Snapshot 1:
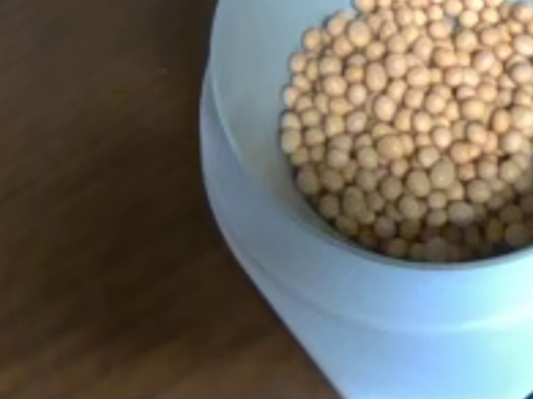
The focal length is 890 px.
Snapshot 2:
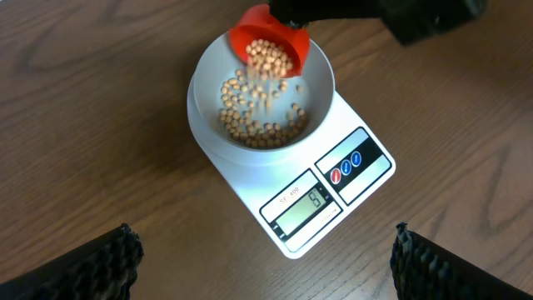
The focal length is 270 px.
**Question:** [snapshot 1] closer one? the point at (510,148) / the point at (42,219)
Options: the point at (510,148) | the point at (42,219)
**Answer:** the point at (510,148)

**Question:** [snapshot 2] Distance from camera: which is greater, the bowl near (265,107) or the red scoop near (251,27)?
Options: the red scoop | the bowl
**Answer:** the bowl

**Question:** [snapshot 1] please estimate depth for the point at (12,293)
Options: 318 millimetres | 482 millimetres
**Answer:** 318 millimetres

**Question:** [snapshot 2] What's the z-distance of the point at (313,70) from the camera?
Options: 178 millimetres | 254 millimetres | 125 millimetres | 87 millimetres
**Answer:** 254 millimetres

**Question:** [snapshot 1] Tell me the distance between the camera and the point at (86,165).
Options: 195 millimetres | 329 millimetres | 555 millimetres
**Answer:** 329 millimetres

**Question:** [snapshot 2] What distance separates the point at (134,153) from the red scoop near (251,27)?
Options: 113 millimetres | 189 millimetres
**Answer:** 189 millimetres

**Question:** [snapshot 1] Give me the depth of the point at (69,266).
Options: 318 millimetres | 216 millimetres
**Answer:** 318 millimetres

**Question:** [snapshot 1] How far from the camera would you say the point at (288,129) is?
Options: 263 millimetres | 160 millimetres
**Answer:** 263 millimetres

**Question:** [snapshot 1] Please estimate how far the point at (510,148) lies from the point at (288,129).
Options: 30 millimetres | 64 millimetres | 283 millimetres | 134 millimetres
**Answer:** 64 millimetres

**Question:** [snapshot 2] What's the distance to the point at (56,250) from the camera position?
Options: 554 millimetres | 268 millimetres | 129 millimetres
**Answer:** 268 millimetres

